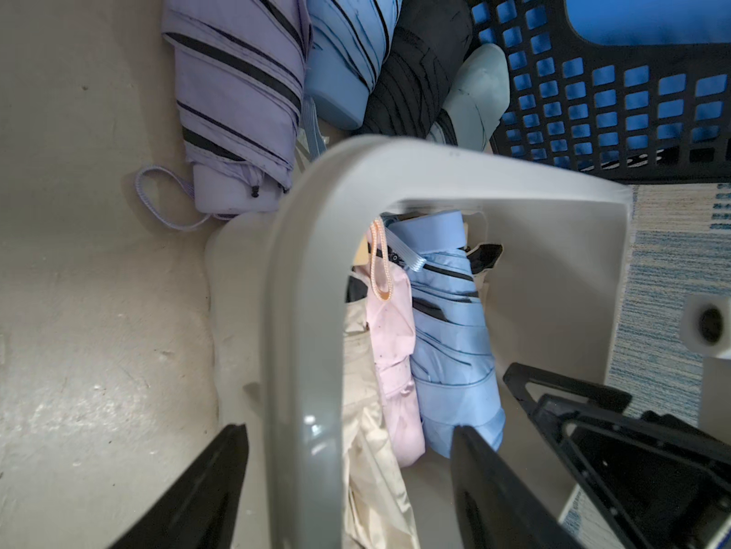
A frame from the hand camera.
### What is the distance between the camera and the point at [87, 245], in millimetres? Roughly is fine. Number only.
135

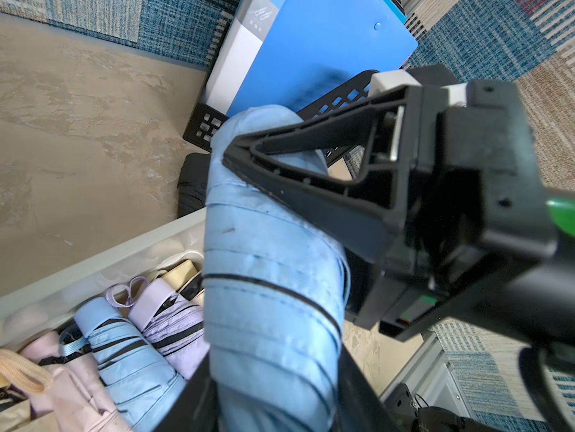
### What is the distance between the camera and the point at [215, 81], in millimetres? Roughly is fine. Number only.
362

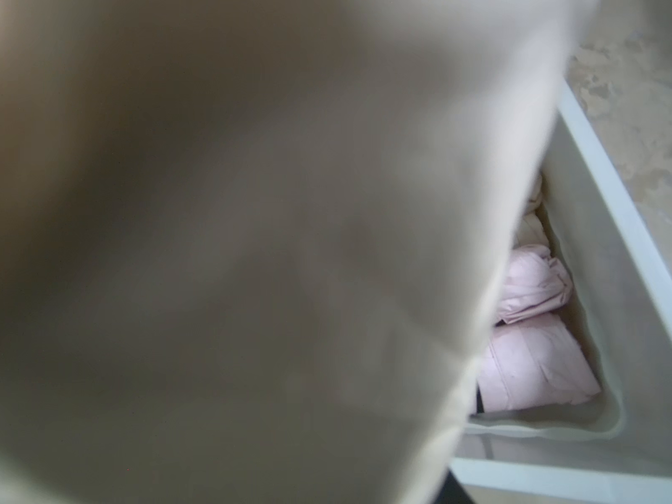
### What is the distance between the camera and the point at [604, 322], in millimetres? Roughly is fine. Number only.
229

